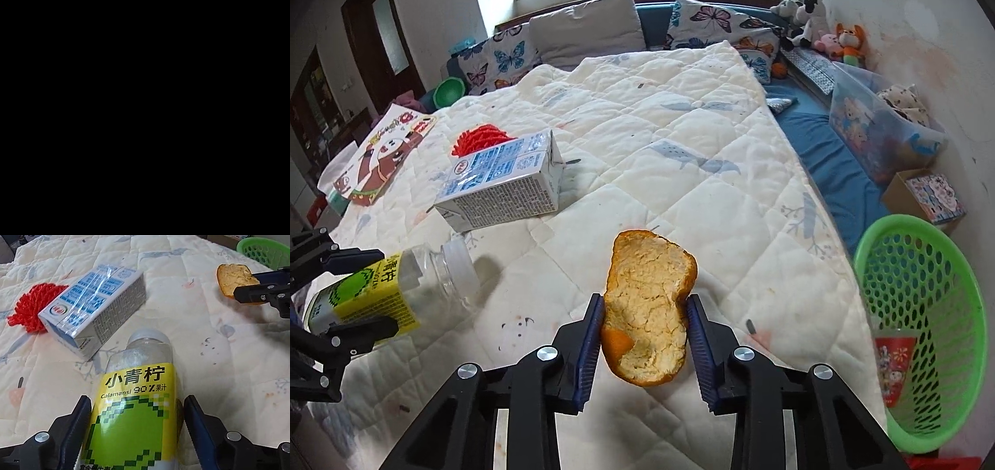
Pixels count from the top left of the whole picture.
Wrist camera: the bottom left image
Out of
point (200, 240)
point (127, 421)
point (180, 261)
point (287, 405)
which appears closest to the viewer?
point (127, 421)

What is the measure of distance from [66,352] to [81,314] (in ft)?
0.17

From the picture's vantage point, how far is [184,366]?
186 mm

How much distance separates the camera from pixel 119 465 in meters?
0.08

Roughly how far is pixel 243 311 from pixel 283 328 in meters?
0.06

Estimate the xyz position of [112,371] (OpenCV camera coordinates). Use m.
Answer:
(-0.021, 0.013, 0.127)

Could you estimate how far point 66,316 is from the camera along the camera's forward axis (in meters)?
0.17

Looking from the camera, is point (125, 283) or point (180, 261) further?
point (180, 261)

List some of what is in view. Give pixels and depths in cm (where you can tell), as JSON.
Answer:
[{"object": "blue-white milk carton", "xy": [95, 308], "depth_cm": 17.7}, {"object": "clear plastic bottle", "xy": [134, 436]}]

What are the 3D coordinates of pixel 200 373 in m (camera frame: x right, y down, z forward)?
(0.053, 0.020, 0.180)

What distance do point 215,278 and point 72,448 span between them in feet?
0.89

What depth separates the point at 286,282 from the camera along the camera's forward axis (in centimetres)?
17.1

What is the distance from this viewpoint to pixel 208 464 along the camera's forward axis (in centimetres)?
7.0

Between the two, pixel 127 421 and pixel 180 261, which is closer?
pixel 127 421

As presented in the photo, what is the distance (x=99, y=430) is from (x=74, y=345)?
0.10m

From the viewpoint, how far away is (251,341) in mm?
196

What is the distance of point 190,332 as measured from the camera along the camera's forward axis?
0.21 metres

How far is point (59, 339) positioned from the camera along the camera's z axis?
0.649ft
